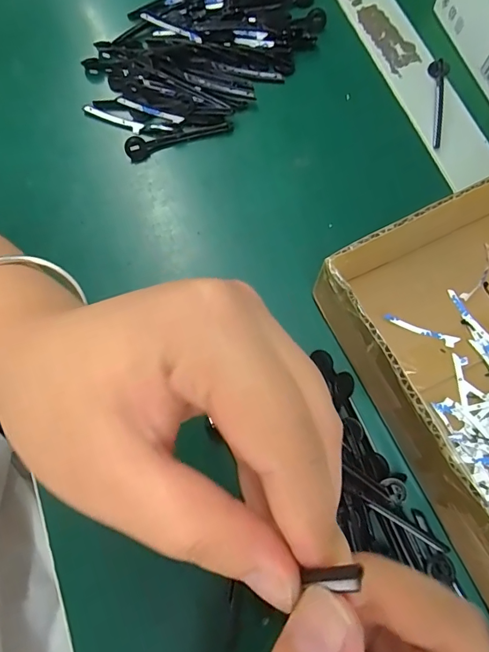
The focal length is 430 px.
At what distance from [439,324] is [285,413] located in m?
0.18

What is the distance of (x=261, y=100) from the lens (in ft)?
0.99

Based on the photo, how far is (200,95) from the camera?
29.6 centimetres

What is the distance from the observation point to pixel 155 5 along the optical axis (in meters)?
0.32

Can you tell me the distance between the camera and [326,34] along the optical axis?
12.44 inches

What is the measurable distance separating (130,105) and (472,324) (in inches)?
10.36

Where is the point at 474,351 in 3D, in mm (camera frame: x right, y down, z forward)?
(130, 14, 242)

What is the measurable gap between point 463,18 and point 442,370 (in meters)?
0.26

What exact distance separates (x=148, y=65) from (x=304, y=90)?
0.11 m

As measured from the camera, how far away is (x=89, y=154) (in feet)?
0.97

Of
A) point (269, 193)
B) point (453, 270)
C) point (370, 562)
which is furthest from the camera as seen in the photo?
point (269, 193)

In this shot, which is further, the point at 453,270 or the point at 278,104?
the point at 278,104

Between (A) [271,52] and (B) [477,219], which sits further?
(A) [271,52]

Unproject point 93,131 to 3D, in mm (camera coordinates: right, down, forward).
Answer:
(-106, -136, 299)

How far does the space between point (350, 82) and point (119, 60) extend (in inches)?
6.64

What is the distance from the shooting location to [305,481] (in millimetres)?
97

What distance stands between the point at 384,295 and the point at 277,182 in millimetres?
105

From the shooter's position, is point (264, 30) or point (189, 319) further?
point (264, 30)

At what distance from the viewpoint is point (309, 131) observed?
295 mm

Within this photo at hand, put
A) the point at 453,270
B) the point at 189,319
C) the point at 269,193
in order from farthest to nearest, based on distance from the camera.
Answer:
the point at 269,193 > the point at 453,270 > the point at 189,319

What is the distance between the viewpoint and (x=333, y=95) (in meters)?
0.30

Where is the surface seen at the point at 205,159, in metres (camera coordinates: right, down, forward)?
(-0.027, -0.115, 0.294)

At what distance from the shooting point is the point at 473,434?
231 mm
